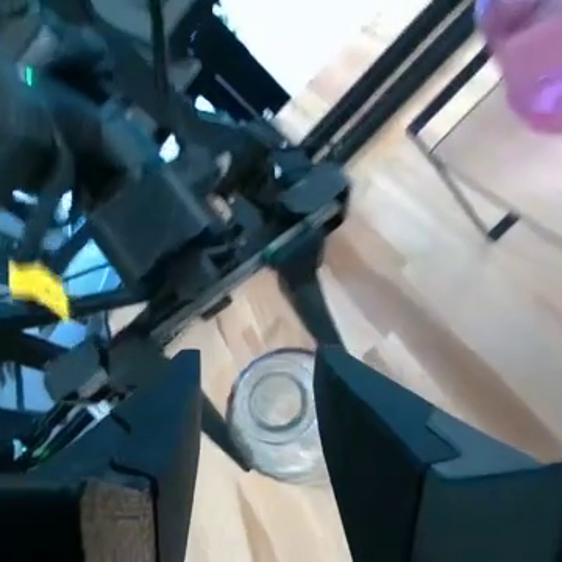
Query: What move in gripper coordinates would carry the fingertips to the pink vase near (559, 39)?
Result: right by 6.9 inches; up by 3.3 inches; forward by 7.9 inches
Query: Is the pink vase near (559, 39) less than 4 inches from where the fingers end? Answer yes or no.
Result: no
